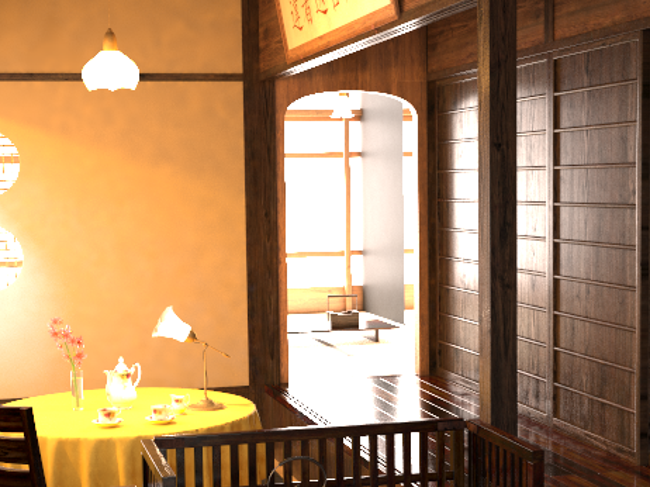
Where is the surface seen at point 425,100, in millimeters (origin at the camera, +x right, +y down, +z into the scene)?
(676, -961, 8481)

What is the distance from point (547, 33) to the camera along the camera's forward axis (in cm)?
664

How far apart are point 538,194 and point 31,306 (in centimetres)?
325

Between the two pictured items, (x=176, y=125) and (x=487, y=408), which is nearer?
(x=487, y=408)

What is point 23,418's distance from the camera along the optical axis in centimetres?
465

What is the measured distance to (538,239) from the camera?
6843mm

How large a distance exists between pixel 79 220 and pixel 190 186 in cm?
75

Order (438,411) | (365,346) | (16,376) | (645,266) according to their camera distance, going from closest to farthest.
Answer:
1. (645,266)
2. (438,411)
3. (16,376)
4. (365,346)

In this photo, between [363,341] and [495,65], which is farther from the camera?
[363,341]

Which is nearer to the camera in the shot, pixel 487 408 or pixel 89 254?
pixel 487 408

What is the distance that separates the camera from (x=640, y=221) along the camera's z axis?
5.76m

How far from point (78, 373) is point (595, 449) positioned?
2.57m

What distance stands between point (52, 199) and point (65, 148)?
330mm

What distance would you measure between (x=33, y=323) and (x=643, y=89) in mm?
4112

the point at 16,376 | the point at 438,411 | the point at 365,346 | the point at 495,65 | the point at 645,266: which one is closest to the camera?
the point at 495,65

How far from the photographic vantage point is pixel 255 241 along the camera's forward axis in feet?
26.9

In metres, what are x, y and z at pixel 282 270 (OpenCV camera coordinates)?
(-0.29, 0.18, 8.27)

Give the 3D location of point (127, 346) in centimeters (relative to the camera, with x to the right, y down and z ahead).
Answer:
(-128, 67, 803)

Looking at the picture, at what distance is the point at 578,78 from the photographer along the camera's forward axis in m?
6.37

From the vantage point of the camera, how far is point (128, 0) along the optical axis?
7936mm

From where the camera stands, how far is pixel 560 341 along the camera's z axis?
664 centimetres

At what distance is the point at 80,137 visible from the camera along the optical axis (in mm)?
7891

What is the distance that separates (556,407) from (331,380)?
2.08 meters
